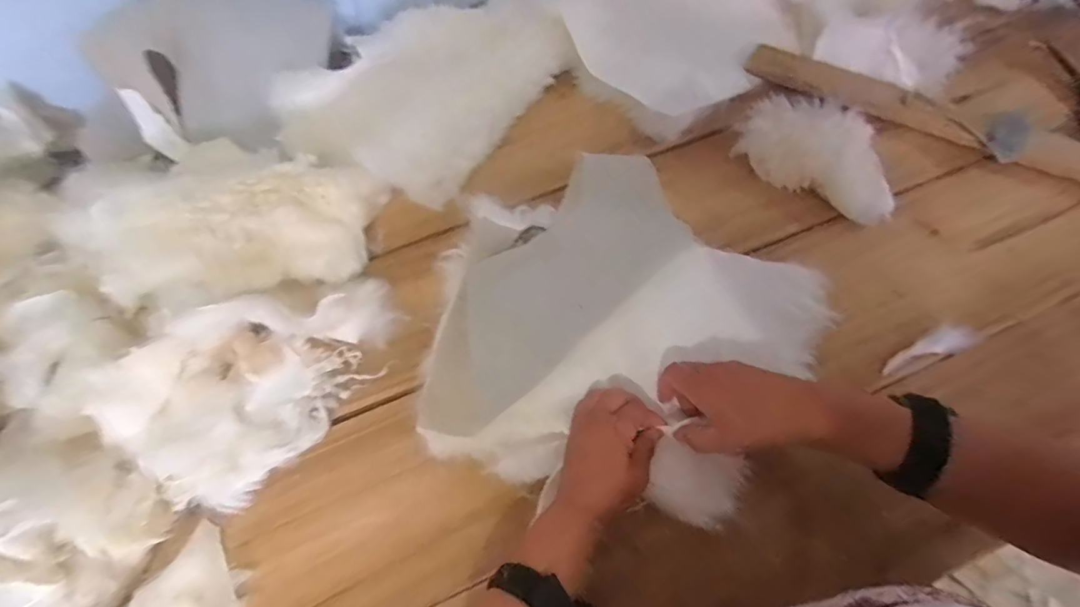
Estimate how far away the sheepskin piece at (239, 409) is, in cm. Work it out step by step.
Edges: (126, 453), (387, 284)
True size: about 30.9 cm
Apparent size = sqrt((387 - 126)^2 + (453 - 284)^2) = 311 px
Focal length: about 460 px
Distance = focal length * true size / apparent size = 460 * 30.9 / 311 = 45.7 cm
